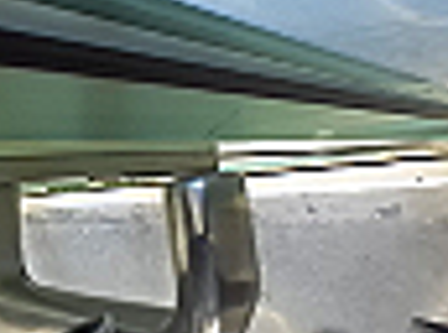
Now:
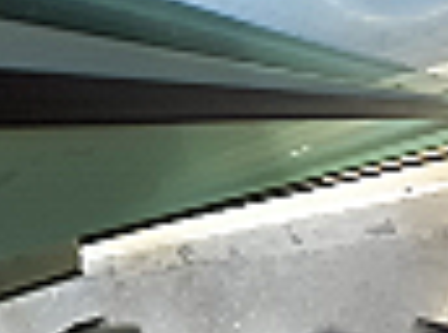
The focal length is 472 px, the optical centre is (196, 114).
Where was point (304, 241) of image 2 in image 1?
[318, 211]
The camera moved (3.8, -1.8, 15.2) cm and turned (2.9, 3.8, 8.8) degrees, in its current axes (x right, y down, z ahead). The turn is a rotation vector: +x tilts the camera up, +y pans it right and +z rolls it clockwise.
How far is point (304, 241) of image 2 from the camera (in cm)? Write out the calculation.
Same point in image 1: (318, 211)
Lens distortion: small
With the camera's turn undone = (318, 211) rotated by (-2.9, -3.8, -8.8) degrees = (301, 217)
Shift in y = 217 - 241 = -24 px
Pixels from centre = 217 - 114 = 103 px
Depth = (focal length × move down - pixels from centre × move ahead) / shift = (472 × (-1.8) - 103 × 15.2) / (-24) = (-849.6 - 1565.6) / (-24) = -2415.2 / (-24) = 100.6 cm
